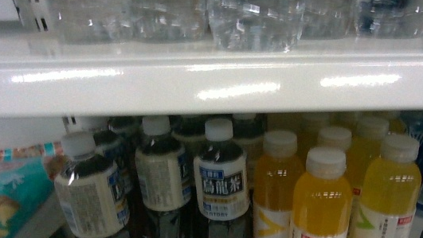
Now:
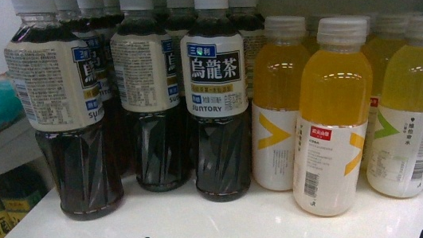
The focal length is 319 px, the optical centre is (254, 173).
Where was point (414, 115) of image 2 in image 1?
[387, 217]
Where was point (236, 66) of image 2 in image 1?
[239, 182]
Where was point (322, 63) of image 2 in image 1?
[310, 186]
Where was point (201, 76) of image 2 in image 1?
[211, 192]
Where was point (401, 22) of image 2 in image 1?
[379, 130]
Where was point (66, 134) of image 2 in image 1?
out of view
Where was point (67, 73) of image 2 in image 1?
[103, 197]
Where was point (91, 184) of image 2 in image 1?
out of view
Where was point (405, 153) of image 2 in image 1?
out of view
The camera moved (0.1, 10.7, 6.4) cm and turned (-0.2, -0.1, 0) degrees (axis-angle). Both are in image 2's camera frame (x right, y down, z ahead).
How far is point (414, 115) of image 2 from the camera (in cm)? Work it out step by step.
Match in image 1: (387, 217)
Lens distortion: small
Corrected for the turn = (387, 217) rotated by (0.2, 0.1, 0) degrees = (388, 216)
Disparity in y = 216 - 115 = 101 px
Pixels from centre = 216 - 173 = 43 px
Depth = (focal length · move down - pixels from centre · move ahead) / disparity = (319 · 10.7 - 43 · 6.4) / 101 = (3413.3 - 275.2) / 101 = 3138.1 / 101 = 31.1 cm
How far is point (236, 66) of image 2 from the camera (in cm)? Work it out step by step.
Match in image 1: (239, 182)
Lens distortion: small
Corrected for the turn = (239, 182) rotated by (0.2, 0.1, 0) degrees = (240, 181)
Disparity in y = 181 - 66 = 115 px
Pixels from centre = 181 - 173 = 8 px
Depth = (focal length · move down - pixels from centre · move ahead) / disparity = (319 · 10.7 - 8 · 6.4) / 115 = (3413.3 - 51.2) / 115 = 3362.1 / 115 = 29.2 cm
